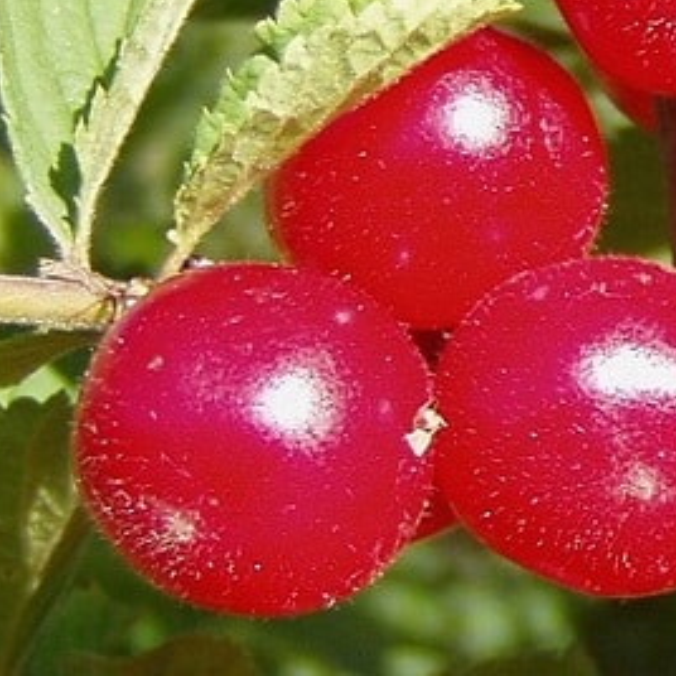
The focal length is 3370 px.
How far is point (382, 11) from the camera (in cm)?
12.4
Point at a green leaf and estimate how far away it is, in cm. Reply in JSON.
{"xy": [94, 6], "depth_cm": 14.7}
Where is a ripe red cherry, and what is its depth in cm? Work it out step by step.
Location: (256, 440)
Opposite edges: (84, 387), (430, 488)
Size in pixels = √((430 − 84)² + (488 − 387)²) = 360 px
Actual size ≈ 1.4 cm
Depth = focal length × actual size / size in pixels = 3370 × 1.4 / 360 = 13.1 cm
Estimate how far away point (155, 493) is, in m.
0.127
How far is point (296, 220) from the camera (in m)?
0.136
